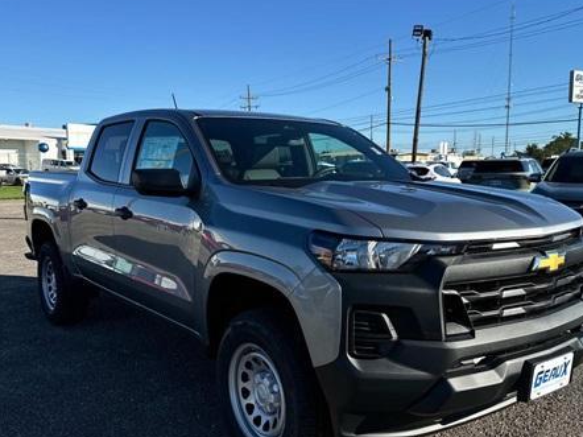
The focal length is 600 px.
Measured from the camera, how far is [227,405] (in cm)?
323

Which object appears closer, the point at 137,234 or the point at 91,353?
the point at 137,234

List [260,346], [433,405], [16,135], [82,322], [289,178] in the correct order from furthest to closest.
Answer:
[16,135] → [82,322] → [289,178] → [260,346] → [433,405]

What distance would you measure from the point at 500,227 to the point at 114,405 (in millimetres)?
2692

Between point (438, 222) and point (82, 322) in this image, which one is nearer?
point (438, 222)

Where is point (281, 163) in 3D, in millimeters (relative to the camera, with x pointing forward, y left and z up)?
(3911, 62, 355)

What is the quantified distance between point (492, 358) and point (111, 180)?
10.6 ft

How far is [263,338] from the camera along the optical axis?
9.37 ft

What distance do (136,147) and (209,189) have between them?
4.06 feet

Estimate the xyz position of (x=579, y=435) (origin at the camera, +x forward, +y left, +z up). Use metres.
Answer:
(3.33, -1.66, -1.24)

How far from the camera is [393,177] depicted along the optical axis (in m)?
4.12

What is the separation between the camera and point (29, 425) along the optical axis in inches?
142

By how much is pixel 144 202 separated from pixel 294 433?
1987mm

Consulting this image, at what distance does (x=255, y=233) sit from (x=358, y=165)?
142 centimetres

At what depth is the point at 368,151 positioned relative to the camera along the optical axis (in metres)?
4.50

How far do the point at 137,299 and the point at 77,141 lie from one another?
49.9 metres

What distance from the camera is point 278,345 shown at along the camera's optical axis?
2777mm

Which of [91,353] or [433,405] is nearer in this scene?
[433,405]

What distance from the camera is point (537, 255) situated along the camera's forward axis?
280cm

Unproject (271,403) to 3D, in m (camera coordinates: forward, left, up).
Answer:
(3.03, 0.10, -0.94)

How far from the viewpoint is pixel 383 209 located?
2801 millimetres

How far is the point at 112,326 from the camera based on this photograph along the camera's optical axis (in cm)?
569

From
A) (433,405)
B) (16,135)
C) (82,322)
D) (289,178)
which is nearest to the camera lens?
(433,405)
